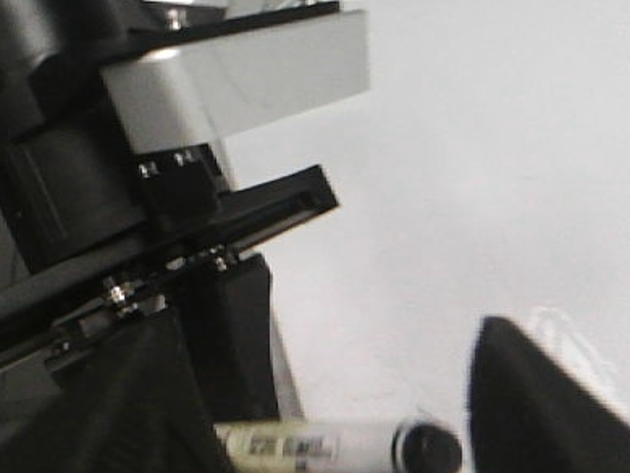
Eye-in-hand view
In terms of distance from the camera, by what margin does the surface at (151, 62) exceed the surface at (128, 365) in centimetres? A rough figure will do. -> Something like 9 cm.
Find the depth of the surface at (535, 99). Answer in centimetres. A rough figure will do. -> Roughly 52 cm.
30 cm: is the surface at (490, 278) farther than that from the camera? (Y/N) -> Y.
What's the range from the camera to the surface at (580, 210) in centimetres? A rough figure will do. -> Looks like 46 cm.
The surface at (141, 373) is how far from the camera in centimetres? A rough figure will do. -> 10 cm.
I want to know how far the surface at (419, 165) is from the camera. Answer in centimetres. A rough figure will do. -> Its depth is about 56 cm.
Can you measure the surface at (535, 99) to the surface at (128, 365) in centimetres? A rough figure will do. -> Somewhere around 47 cm.
